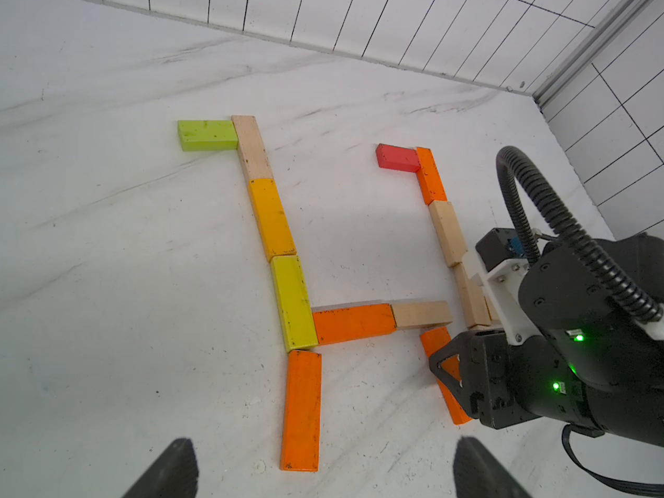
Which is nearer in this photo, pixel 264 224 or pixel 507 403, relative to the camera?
pixel 507 403

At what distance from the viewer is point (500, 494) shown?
0.242 feet

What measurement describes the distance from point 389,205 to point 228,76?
0.852ft

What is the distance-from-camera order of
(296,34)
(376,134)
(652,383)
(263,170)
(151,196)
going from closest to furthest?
(652,383), (151,196), (263,170), (376,134), (296,34)

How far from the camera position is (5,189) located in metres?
0.293

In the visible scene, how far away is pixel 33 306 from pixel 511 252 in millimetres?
389

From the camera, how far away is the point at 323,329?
337 mm

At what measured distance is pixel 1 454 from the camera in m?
0.223

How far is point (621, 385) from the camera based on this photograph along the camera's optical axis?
188mm

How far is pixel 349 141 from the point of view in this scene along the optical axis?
490 mm

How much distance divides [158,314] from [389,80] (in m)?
0.496

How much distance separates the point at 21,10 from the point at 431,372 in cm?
57.6

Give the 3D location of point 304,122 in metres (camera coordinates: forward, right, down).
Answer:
(0.471, -0.037, -0.157)

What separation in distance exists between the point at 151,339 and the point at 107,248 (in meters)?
0.088

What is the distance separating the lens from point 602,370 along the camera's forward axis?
0.187 m

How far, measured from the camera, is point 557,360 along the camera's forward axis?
10.07 inches

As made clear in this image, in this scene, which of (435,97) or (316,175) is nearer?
(316,175)

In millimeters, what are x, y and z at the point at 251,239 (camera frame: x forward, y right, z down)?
(364, -84, -9)

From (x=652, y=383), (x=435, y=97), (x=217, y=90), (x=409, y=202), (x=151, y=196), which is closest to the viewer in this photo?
(x=652, y=383)

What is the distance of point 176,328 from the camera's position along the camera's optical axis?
0.299m

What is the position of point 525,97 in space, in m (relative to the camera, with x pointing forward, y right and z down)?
(0.761, 0.403, -0.297)

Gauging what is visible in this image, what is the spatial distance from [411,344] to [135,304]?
27.3 centimetres
